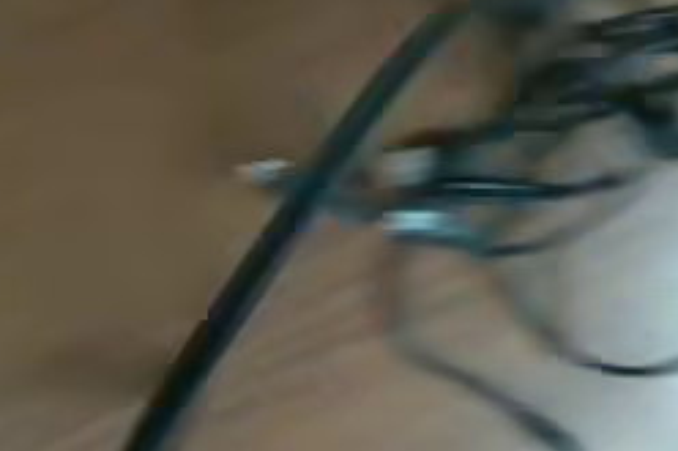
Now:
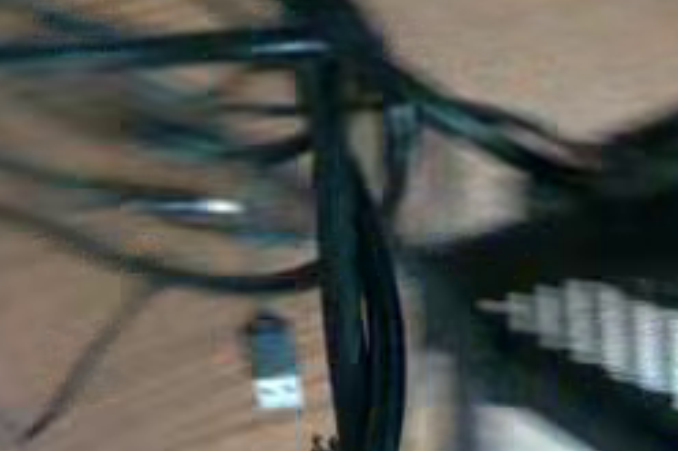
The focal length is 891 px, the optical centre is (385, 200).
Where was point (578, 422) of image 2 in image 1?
moved
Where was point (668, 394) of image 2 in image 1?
moved
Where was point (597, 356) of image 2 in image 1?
moved
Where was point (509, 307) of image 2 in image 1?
moved
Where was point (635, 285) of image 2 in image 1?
moved
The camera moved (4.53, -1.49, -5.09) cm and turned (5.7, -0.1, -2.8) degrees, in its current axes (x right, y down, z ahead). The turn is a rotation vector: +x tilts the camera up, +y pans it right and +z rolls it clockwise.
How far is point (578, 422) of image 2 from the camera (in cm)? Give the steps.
In image 1: it moved, so can't triangulate
Depth ≈ 12.0 cm
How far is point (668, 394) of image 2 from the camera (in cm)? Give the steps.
In image 1: it moved, so can't triangulate
Depth ≈ 10.9 cm
